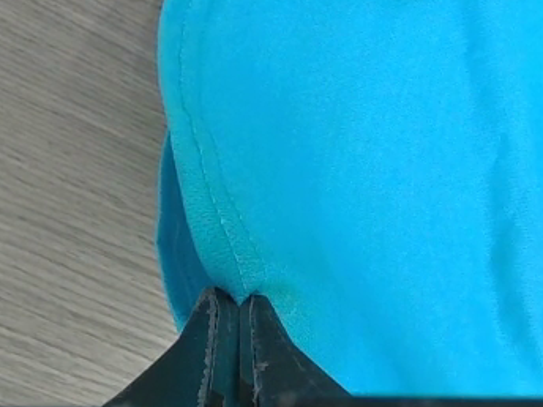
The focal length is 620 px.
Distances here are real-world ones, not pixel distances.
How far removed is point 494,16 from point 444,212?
75 mm

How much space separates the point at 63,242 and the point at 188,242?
0.045 meters

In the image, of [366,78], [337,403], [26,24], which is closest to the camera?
[337,403]

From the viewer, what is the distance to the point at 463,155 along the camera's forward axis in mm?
240

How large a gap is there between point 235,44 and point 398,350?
0.437ft

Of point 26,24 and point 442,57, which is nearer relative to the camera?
point 26,24

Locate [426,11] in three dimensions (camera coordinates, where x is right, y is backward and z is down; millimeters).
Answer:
(56, -230, -70)

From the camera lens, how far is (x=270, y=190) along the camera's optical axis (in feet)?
0.750

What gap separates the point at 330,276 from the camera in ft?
0.777

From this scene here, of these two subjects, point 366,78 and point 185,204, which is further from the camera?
point 366,78

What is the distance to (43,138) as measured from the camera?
214 mm

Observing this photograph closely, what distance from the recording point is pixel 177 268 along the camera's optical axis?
21.9 cm

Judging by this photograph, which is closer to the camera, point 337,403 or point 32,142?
point 337,403

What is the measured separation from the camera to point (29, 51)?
21.0cm

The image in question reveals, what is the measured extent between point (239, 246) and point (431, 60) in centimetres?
9.9

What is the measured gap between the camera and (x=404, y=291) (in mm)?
243

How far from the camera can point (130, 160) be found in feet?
0.726

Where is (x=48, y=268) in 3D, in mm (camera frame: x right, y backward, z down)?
(-80, -219, 24)

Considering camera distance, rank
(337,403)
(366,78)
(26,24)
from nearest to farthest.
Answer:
(337,403) < (26,24) < (366,78)

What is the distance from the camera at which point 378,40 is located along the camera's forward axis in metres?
0.228

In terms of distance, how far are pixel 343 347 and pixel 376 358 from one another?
0.59 inches

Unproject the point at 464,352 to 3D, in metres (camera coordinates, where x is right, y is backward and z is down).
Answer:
(0.078, -0.250, 0.060)

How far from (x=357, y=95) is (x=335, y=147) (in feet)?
0.067
